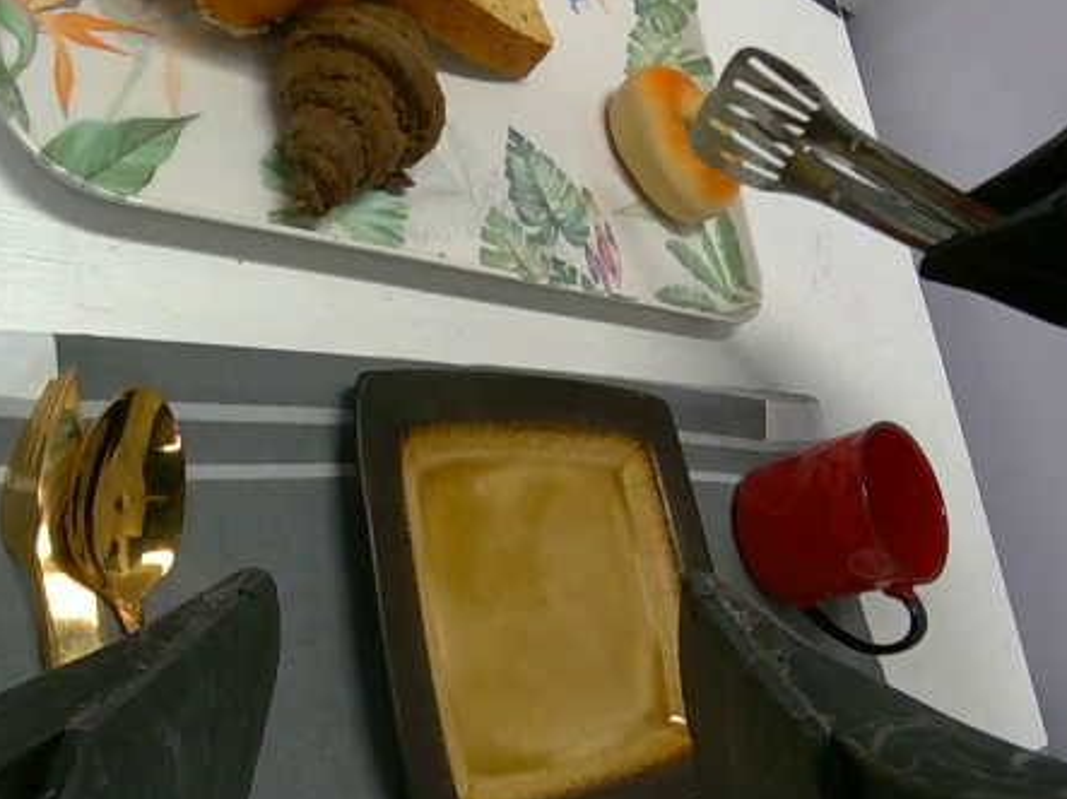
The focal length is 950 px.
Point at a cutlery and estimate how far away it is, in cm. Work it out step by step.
Location: (124, 518)
Edge pixels: (105, 598), (155, 390)
Span in pixels = sqrt((155 - 105)**2 + (598 - 390)**2) = 214 px
Physical span ~ 6.7 cm
Distance from the camera = focal length * physical span / span in pixels = 950 * 6.7 / 214 = 29.7 cm
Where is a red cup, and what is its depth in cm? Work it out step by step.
Location: (841, 518)
Edge pixels: (759, 584), (945, 518)
Span in pixels = sqrt((945 - 759)**2 + (584 - 518)**2) = 197 px
Physical span ~ 10.9 cm
Distance from the camera = focal length * physical span / span in pixels = 950 * 10.9 / 197 = 52.6 cm
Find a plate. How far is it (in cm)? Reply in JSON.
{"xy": [535, 530], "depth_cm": 42.4}
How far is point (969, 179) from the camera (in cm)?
84.0
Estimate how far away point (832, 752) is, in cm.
8.0
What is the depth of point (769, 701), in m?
0.097
